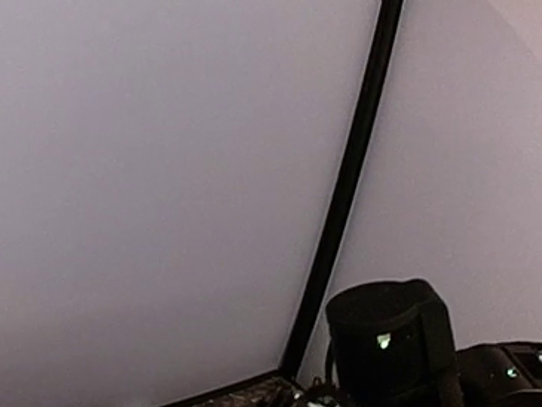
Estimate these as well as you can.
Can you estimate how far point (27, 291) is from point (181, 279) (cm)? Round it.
I'd say 25 centimeters.

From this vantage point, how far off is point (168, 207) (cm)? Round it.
Looks like 69 centimeters.

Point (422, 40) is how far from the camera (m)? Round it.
It's roughly 0.87 meters from the lens.

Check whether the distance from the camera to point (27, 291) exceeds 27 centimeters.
Yep.

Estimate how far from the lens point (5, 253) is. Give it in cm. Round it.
Around 53 centimeters.

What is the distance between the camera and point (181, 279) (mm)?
It's 757 millimeters away.

